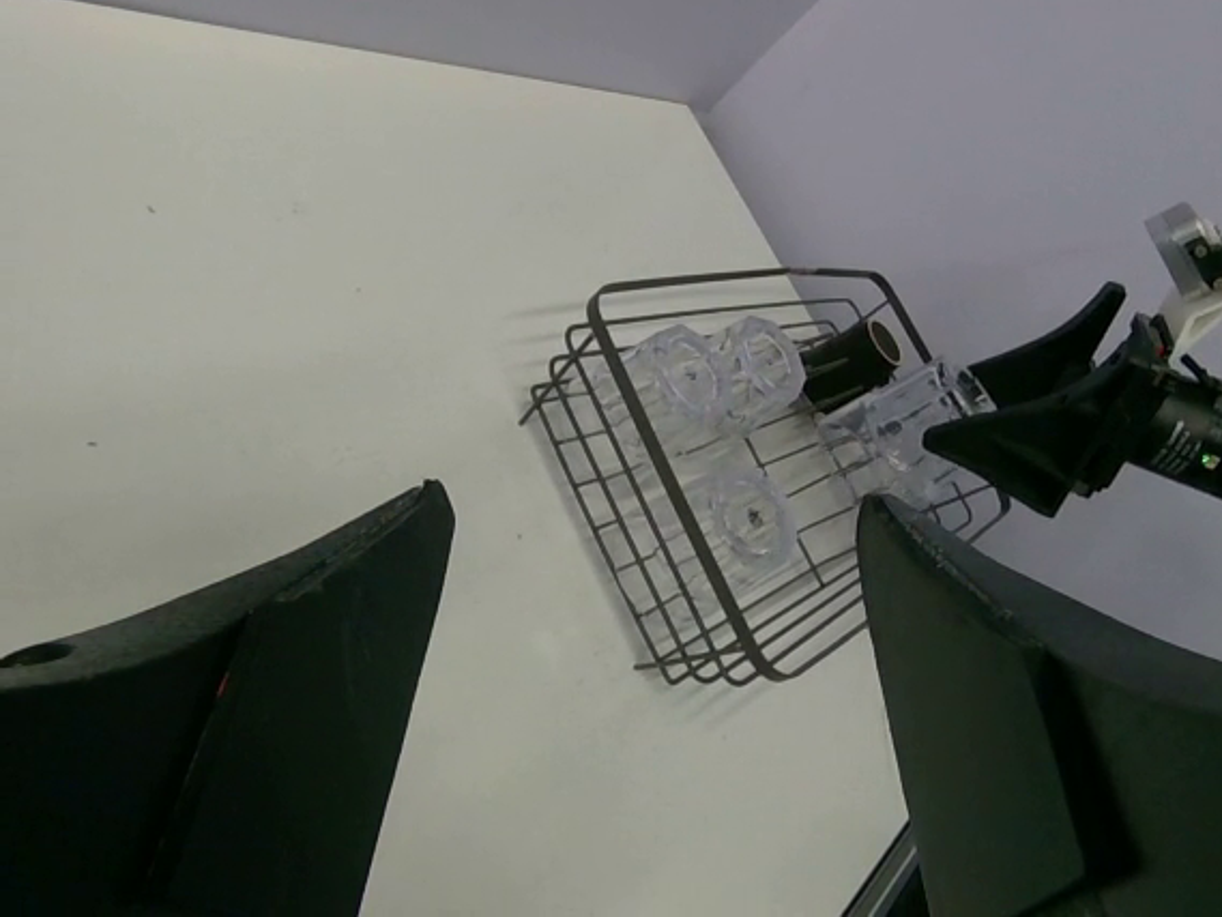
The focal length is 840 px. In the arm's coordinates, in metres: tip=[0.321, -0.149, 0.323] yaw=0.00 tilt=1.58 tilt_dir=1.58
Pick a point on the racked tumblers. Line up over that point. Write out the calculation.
Racked tumblers: pixel (742, 514)
Going straight down, the gripper lands at: (175, 832)
Offset right in the picture ~ 0.217 m
Offset up in the picture ~ 0.193 m
Picture right, in the arm's axes = (cos(yaw), sin(yaw)) = (cos(0.00), sin(0.00)) = (1.000, 0.000)
Picture up, in the arm's axes = (-sin(yaw), cos(yaw)) = (0.000, 1.000)
Move = offset right * picture right + offset up * picture up = 0.217 * (1.000, 0.000) + 0.193 * (0.000, 1.000) = (0.217, 0.193) m
Goal = tip + move = (0.321, -0.149) + (0.217, 0.193) = (0.538, 0.044) m
Distance to move = sqrt(0.217**2 + 0.193**2) = 0.290 m
Lined up already (within 0.02 m)? 0.290 >= 0.02, so no
